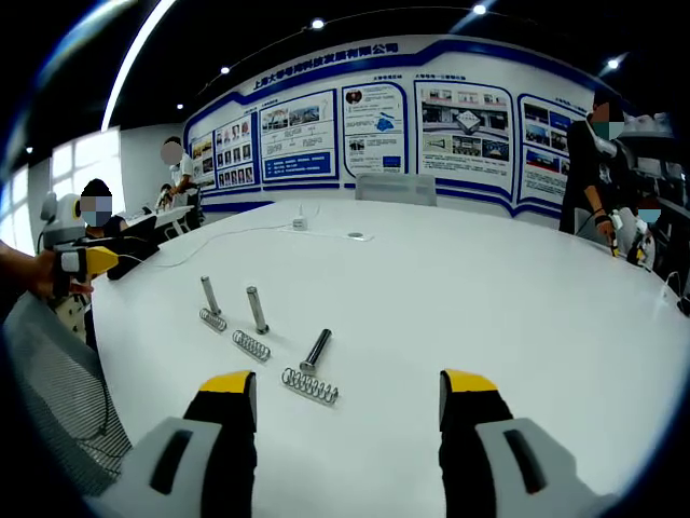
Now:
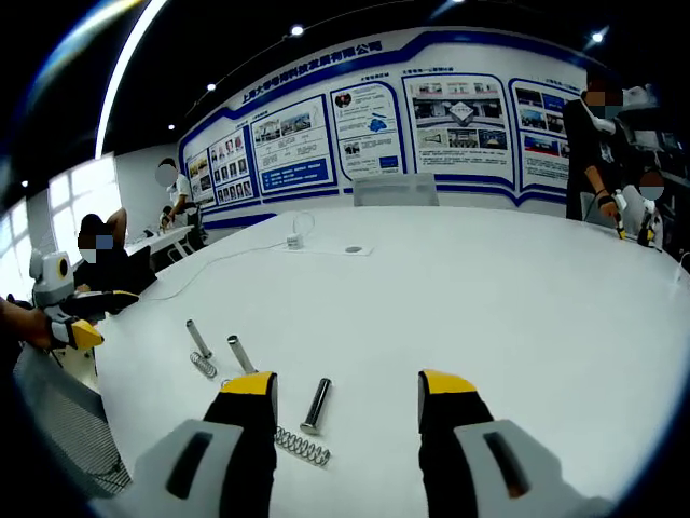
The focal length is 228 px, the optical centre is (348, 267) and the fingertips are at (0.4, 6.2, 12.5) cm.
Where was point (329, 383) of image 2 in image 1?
[330, 334]
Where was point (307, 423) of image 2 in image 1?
[307, 362]
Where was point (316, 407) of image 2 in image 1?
[317, 350]
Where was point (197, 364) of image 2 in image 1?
[206, 319]
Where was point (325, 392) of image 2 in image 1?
[325, 340]
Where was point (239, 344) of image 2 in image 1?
[256, 296]
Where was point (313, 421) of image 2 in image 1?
[313, 361]
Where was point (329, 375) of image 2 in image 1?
[331, 330]
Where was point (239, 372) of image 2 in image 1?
[250, 327]
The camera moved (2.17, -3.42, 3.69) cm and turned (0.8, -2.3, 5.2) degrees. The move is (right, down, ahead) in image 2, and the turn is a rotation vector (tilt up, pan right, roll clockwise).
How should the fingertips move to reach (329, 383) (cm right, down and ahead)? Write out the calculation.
Match in image 1: (330, 334)
Lens distortion: too large to triangulate
Depth by eye ≈ 19.8 cm
Right of the camera ≈ -1.9 cm
Down from the camera ≈ 11.1 cm
Offset = (right, down, depth) - fingertips = (-1.9, 11.1, 19.8) - (0.4, 6.2, 12.5) = (-2.3, 4.9, 7.3) cm
If I closed now, would that point be between the fingertips? no
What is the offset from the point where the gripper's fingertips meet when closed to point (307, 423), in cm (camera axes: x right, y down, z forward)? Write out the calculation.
Match in image 1: (307, 362)
Lens distortion: too large to triangulate
Depth by eye ≈ 15.3 cm
Right of the camera ≈ -3.4 cm
Down from the camera ≈ 12.8 cm
Offset = (right, down, depth) - fingertips = (-3.4, 12.8, 15.3) - (0.4, 6.2, 12.5) = (-3.8, 6.6, 2.8) cm
If I closed now, would that point be between the fingertips? no
